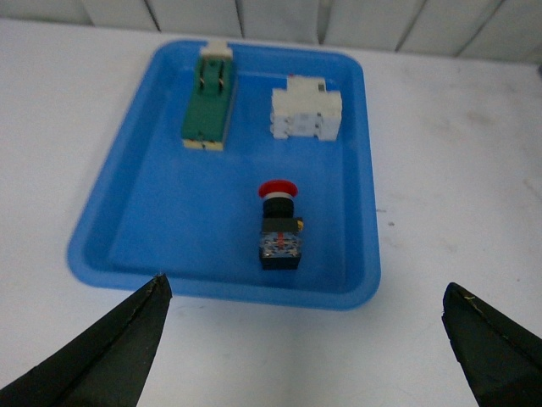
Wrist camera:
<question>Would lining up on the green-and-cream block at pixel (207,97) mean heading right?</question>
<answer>No</answer>
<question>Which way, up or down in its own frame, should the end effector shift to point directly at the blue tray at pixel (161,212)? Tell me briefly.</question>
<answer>You'd move down.</answer>
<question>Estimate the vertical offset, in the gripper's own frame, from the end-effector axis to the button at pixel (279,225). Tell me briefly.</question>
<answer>You'd move 9.2 centimeters down.</answer>
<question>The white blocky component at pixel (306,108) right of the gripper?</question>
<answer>Yes</answer>
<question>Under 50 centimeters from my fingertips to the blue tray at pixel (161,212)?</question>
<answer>Yes</answer>
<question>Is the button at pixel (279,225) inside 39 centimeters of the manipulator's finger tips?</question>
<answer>Yes</answer>
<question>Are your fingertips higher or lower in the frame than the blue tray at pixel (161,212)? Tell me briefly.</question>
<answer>In the frame, the fingertips appear lower than the blue tray at pixel (161,212).</answer>
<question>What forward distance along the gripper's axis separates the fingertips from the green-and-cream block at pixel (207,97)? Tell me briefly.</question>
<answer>Estimated 32.3 centimeters.</answer>
